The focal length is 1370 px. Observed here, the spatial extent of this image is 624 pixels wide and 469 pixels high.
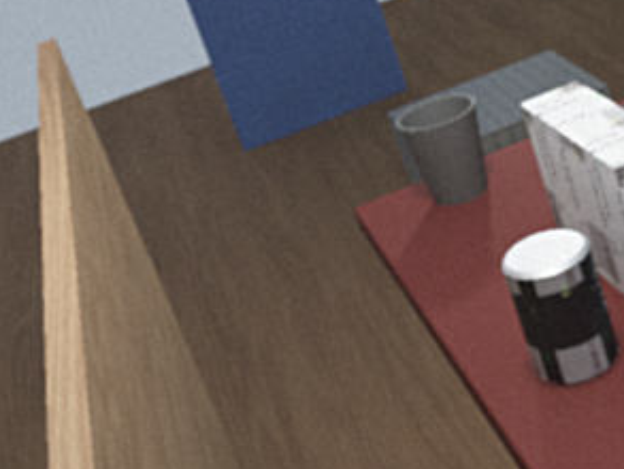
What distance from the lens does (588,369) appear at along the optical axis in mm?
1115

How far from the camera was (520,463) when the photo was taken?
3.539 feet

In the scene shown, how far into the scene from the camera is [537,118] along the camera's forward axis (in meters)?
1.27

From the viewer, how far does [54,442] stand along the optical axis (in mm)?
678

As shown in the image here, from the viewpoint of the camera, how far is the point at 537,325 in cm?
110.7
